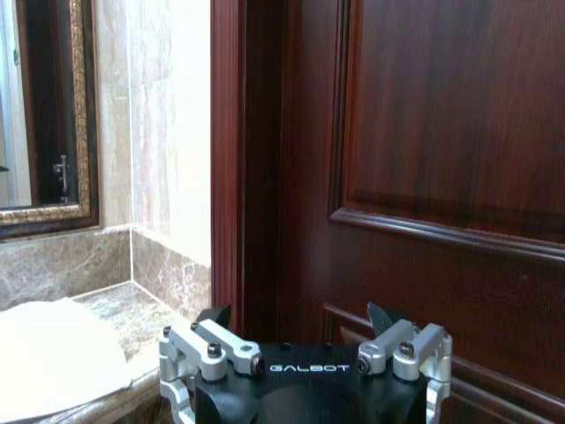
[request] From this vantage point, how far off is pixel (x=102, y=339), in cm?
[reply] The depth is 52.9 cm.
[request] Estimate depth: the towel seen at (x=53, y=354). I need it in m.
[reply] About 0.500 m.
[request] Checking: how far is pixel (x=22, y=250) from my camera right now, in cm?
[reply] Roughly 63.4 cm.
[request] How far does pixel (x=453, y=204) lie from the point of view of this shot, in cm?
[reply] Somewhere near 40.6 cm.
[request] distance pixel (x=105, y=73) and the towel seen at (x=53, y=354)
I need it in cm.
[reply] About 51.9 cm apart.
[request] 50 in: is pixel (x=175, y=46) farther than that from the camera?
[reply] Nope
